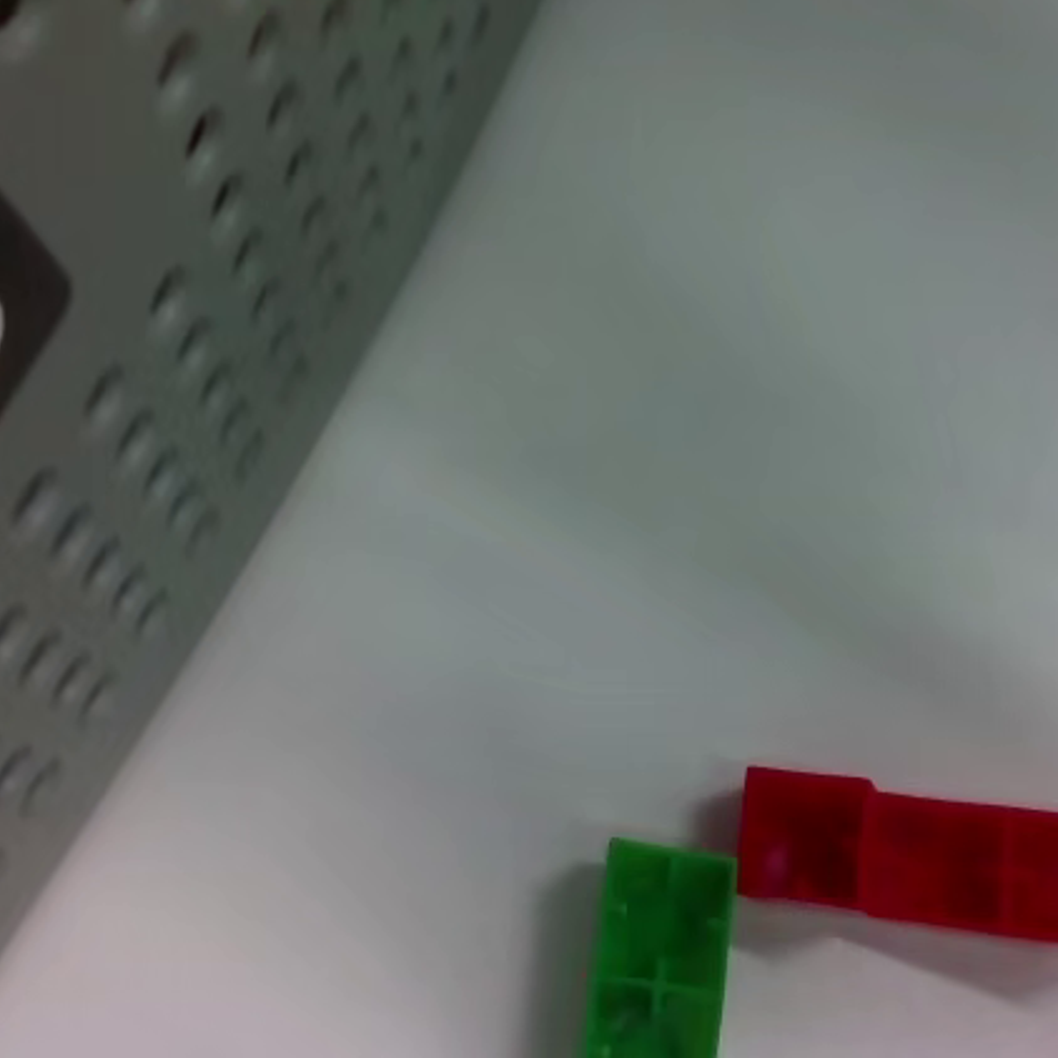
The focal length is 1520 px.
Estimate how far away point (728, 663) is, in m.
0.203
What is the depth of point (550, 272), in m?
0.219
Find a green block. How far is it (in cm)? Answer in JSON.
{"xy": [668, 896], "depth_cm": 18.5}
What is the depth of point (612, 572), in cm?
20.6
